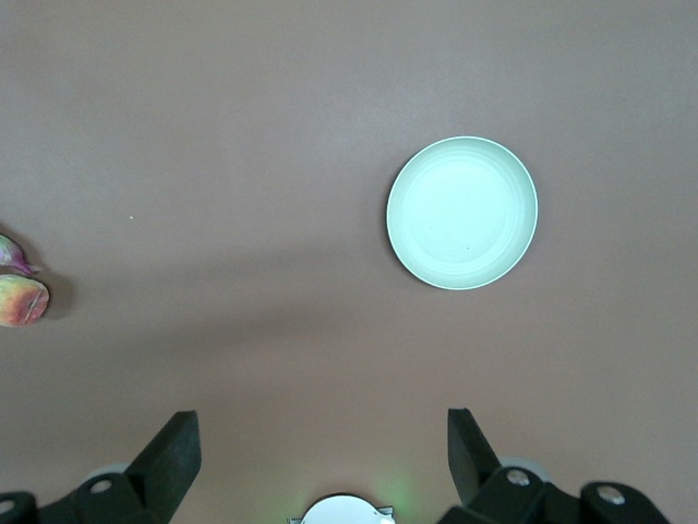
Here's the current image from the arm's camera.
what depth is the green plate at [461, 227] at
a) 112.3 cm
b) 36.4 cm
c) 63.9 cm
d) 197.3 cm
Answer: c
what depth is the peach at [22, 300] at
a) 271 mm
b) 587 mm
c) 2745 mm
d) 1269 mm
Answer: b
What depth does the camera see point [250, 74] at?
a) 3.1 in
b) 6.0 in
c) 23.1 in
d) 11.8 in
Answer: c
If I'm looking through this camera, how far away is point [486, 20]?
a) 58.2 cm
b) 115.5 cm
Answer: a
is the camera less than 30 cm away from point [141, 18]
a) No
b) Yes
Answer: a
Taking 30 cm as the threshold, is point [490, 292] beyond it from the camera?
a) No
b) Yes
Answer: b
